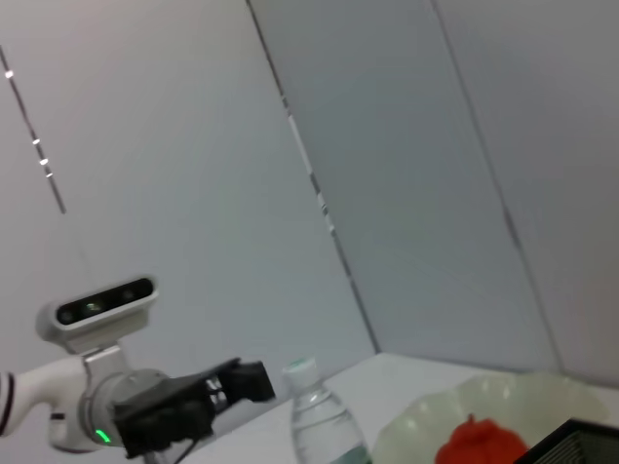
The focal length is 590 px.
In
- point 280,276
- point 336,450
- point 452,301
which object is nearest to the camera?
point 336,450

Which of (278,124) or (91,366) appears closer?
(91,366)

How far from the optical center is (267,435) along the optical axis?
0.90 m

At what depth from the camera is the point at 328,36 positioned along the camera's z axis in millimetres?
899

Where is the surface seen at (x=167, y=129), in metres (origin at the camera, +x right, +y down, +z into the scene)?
(-0.235, -0.170, 0.984)

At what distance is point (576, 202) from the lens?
0.62m

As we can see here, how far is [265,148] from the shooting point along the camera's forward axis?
3.442 ft

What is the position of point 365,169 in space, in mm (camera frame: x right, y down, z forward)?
(88, -100, 932)

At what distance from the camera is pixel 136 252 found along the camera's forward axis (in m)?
0.95

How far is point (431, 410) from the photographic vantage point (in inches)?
25.37

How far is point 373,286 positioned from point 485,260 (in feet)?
0.97

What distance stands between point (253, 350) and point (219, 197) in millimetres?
268

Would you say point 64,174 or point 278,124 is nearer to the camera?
point 64,174

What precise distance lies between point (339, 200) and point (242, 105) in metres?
0.24

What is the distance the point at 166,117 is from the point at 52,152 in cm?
18.4

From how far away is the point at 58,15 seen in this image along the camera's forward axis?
0.94 metres

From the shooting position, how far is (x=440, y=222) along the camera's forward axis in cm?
82.2

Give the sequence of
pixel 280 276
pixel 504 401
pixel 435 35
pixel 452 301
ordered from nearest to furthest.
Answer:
pixel 504 401
pixel 435 35
pixel 452 301
pixel 280 276

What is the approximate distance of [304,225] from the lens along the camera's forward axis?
106.7cm

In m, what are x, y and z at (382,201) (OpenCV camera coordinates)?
(0.115, -0.048, 0.923)

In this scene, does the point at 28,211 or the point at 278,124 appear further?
the point at 278,124

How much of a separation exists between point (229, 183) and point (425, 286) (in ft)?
1.23

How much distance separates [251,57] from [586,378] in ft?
2.43
